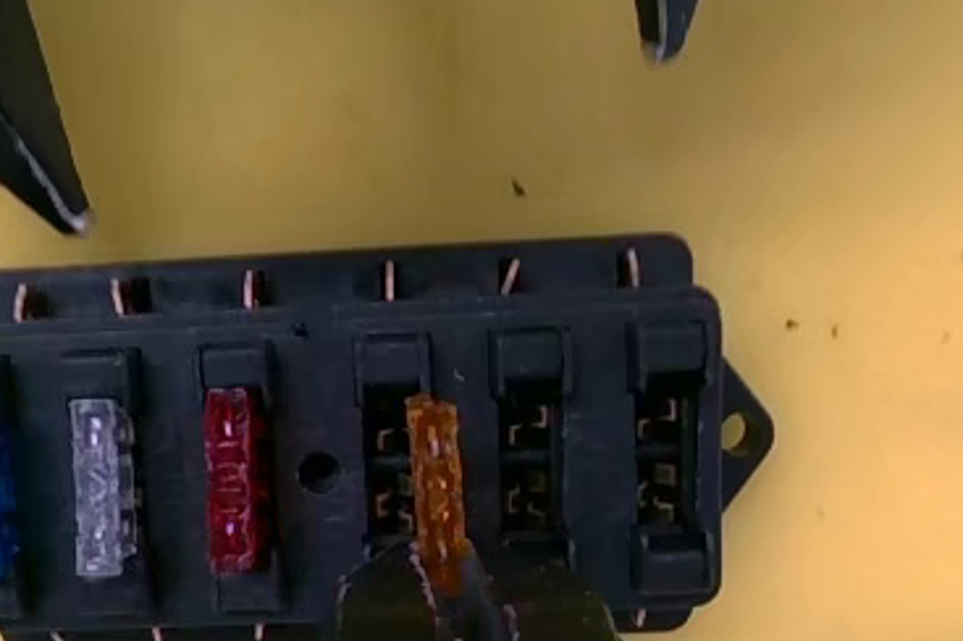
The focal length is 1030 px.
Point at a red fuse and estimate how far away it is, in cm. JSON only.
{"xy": [237, 479], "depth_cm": 11.1}
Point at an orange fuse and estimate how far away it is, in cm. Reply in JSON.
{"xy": [436, 463], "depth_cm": 10.7}
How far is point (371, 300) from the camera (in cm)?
12.5
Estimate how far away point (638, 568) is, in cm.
11.4
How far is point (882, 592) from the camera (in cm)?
14.2
